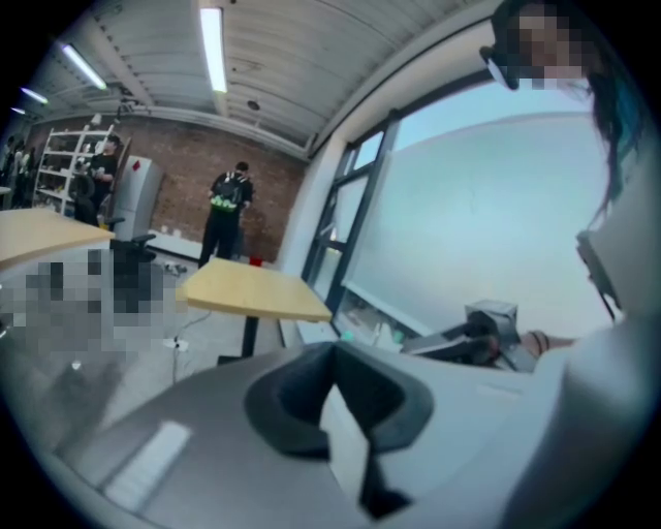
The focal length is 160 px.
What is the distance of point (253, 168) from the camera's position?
254.9 centimetres

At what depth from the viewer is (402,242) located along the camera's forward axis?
1012 millimetres

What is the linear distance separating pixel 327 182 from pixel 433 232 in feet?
5.62

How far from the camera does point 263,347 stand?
123.6cm

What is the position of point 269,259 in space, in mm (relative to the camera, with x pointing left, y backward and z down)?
(1312, -3110, -93)

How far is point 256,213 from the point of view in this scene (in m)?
2.80

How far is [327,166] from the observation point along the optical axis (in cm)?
200.0

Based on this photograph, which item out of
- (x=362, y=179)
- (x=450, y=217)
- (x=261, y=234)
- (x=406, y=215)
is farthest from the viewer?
(x=261, y=234)

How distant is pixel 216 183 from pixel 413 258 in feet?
7.76

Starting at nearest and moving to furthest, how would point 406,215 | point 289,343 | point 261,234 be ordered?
point 406,215, point 289,343, point 261,234

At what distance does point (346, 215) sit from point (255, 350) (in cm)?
169.0

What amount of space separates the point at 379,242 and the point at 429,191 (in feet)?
1.69

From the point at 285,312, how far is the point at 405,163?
1.38 meters

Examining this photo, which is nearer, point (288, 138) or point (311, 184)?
point (311, 184)

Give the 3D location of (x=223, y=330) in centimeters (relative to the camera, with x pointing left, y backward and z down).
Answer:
(101.7, -122.7, 61.8)

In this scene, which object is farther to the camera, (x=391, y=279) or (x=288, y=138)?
(x=288, y=138)

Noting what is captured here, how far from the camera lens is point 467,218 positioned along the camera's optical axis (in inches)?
25.53

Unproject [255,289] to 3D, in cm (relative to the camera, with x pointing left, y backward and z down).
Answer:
(35.5, -67.7, 11.9)

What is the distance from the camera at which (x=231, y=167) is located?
7.773ft

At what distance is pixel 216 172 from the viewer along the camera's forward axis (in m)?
2.26

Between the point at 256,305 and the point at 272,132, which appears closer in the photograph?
the point at 256,305

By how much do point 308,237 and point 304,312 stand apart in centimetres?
165.5

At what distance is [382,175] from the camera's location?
1.27 meters
